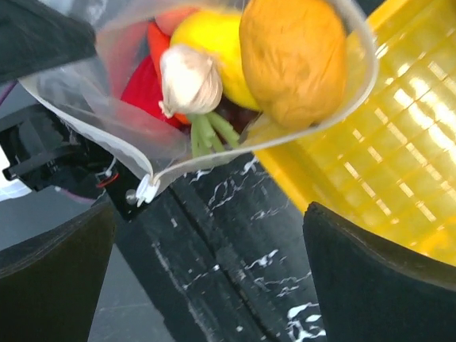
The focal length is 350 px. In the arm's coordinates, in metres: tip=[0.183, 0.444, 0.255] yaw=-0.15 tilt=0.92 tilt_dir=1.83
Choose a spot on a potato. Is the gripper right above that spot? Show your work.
Potato: at (292, 49)
Going straight down, the gripper lands at: (296, 171)
Offset right in the picture: about 0.028 m
Offset up in the picture: about 0.077 m
Picture right, in the arm's axes = (cos(yaw), sin(yaw)) = (cos(-0.15), sin(-0.15)) = (0.989, -0.149)
Picture up, in the arm's axes = (-sin(yaw), cos(yaw)) = (0.149, 0.989)
Move = offset right * picture right + offset up * picture up = 0.028 * (0.989, -0.149) + 0.077 * (0.149, 0.989) = (0.039, 0.072) m
New position = tip + move = (0.183, 0.444) + (0.039, 0.072) = (0.222, 0.516) m
Distance to move = sqrt(0.039^2 + 0.072^2) = 0.082 m
Lined up (within 0.02 m)? 0.082 >= 0.02, so no
